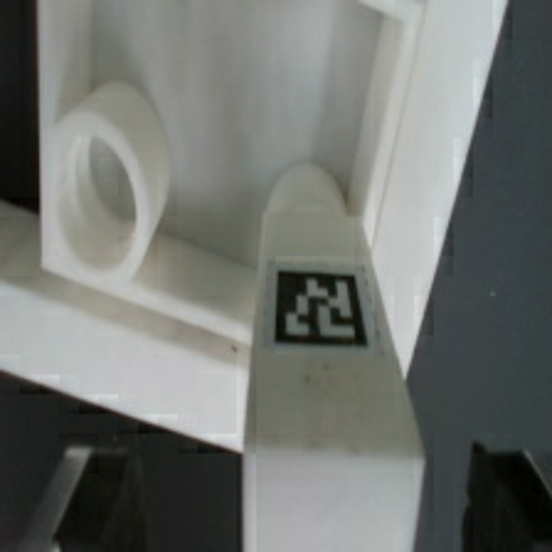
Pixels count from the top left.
Input: In this picture, how far from the camera is the white tagged bar located at (316, 304)? Answer in a sentence.
Output: The white tagged bar located at (316, 304) sits 9.7cm from the camera.
Input: which is nearer, the spot at (486, 262) or the spot at (464, 104)
Answer in a sentence.
Output: Between the spot at (486, 262) and the spot at (464, 104), the lens is nearest to the spot at (464, 104).
Input: Estimate depth: the spot at (237, 213). Answer in a sentence.
Output: As far as I can tell, the spot at (237, 213) is 15.2cm from the camera.
Input: Checking: how far is the spot at (383, 528) from my camera right now? Answer in a sentence.
Output: The spot at (383, 528) lies at roughly 7.3cm from the camera.
